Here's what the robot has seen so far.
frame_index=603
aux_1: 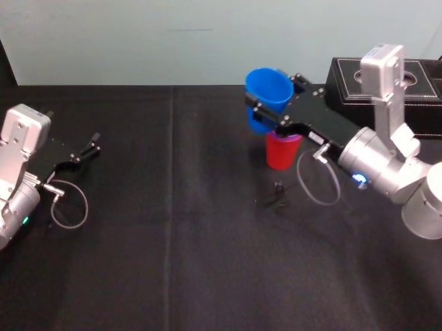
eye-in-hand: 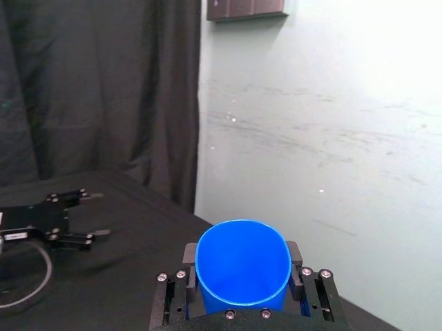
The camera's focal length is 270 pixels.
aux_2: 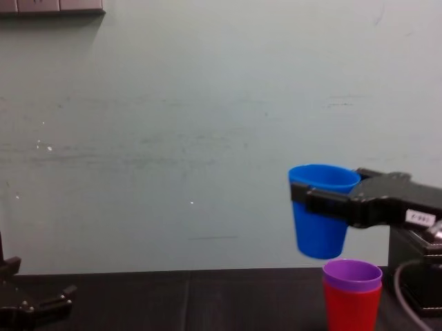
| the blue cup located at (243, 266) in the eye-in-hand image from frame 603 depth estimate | 0.191 m |
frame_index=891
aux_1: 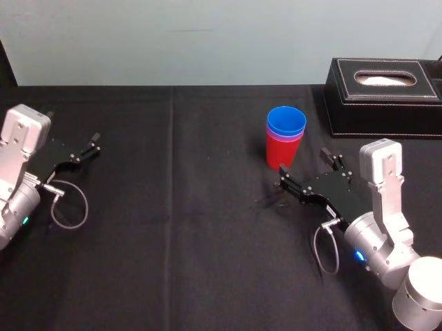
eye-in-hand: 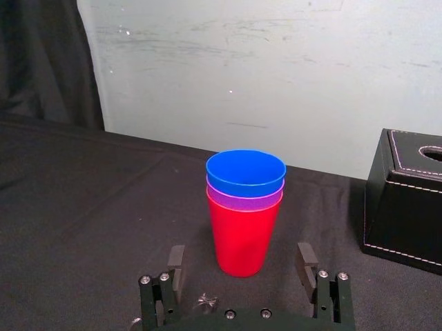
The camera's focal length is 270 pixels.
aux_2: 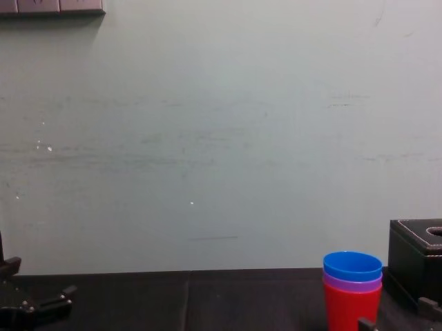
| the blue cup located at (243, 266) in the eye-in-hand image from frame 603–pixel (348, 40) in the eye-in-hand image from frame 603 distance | 0.614 m |
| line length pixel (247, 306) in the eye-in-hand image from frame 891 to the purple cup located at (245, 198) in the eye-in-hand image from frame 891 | 0.094 m |
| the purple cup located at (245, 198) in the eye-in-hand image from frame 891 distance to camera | 0.197 m |
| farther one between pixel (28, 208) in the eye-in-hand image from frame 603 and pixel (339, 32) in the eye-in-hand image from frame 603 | Pixel (339, 32) in the eye-in-hand image from frame 603 |
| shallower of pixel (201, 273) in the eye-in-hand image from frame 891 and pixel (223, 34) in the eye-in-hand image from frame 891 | Pixel (201, 273) in the eye-in-hand image from frame 891 |
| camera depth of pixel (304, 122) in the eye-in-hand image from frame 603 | 0.714 m |
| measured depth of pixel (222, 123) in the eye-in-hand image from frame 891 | 0.782 m |
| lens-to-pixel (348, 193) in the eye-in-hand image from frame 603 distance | 0.672 m |
